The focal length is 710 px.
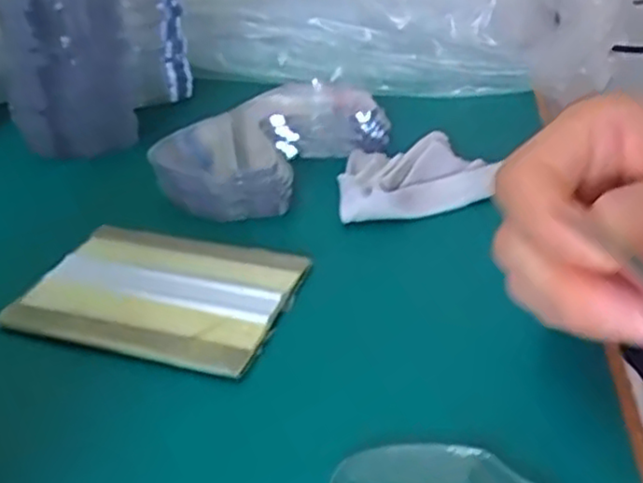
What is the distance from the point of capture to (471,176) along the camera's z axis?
1.152 feet

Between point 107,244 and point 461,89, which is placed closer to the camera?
point 107,244

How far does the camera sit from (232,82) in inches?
19.69

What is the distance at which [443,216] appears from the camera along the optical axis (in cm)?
33.5

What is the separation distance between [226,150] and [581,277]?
0.829ft

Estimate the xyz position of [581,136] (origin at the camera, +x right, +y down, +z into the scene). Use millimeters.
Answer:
(77, -31, 212)

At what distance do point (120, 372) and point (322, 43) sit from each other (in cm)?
32.8

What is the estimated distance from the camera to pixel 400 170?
342mm

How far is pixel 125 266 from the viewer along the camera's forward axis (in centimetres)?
29.1

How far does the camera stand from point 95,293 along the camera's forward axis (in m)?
0.28

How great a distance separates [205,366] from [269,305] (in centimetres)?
3.7

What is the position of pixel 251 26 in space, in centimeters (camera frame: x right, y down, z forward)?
(-5.1, -15.6, 51.3)

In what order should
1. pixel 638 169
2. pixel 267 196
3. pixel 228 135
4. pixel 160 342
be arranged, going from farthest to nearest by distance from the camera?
1. pixel 228 135
2. pixel 267 196
3. pixel 160 342
4. pixel 638 169

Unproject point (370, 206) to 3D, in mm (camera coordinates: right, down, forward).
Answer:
(22, -16, 323)

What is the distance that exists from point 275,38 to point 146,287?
290 mm

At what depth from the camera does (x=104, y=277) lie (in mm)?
283

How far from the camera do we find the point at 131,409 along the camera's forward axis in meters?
0.25

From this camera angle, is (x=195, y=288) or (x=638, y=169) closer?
(x=638, y=169)

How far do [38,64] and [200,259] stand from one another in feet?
0.51

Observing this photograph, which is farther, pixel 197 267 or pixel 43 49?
pixel 43 49

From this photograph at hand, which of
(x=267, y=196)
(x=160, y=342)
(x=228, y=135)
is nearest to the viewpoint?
(x=160, y=342)

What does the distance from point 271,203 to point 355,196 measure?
0.04m

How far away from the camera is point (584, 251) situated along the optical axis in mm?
187
